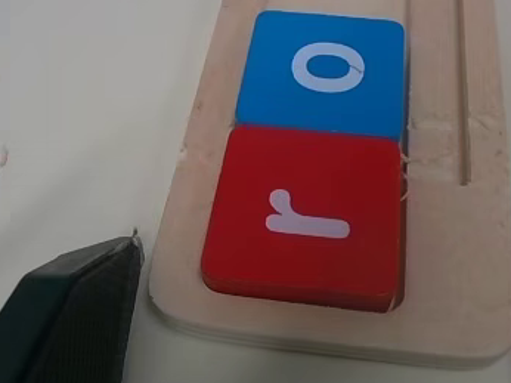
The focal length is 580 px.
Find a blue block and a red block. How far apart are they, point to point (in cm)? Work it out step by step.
Blue block: at (321, 71), depth ~ 10.8 cm
Red block: at (304, 224), depth ~ 9.1 cm
Gap across the image ~ 2.8 cm
Depth gap = 10.8 - 9.1 = 1.7 cm
Distance = sqrt(gap across the image**2 + depth gap**2) = sqrt(2.8**2 + 1.7**2) = 3.3 cm
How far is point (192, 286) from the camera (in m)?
0.093
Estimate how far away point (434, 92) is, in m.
0.114
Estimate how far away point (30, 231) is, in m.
0.108
